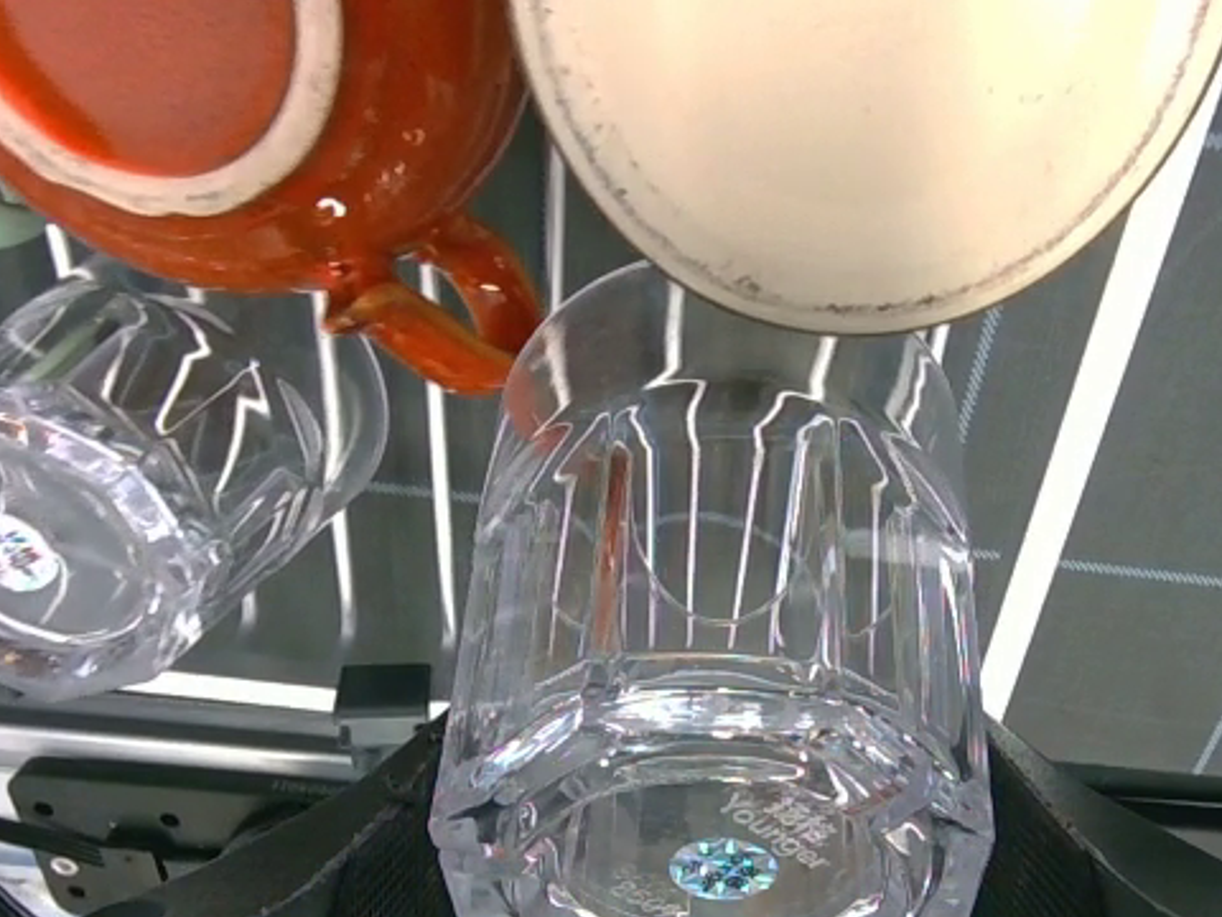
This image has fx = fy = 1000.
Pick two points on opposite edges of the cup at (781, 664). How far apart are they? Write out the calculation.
True span: about 6.3 cm
Endpoints: (464, 613), (979, 697)
Span in pixels = sqrt((979 - 464)^2 + (697 - 613)^2) = 522 px
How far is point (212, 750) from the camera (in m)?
0.315
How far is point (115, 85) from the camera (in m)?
0.118
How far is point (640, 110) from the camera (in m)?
0.093
